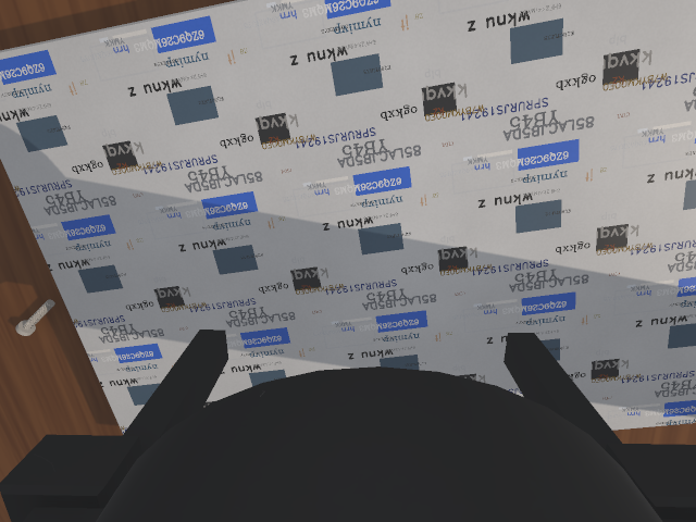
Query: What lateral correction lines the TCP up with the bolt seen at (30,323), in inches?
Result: 6.4 in left
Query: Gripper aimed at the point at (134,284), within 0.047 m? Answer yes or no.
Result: no
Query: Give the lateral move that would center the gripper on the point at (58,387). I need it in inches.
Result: 6.4 in left
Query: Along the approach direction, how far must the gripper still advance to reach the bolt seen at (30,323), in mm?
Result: 66 mm
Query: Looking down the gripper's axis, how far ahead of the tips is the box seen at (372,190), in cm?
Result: 3.7 cm
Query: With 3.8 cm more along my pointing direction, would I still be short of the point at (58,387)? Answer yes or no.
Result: yes
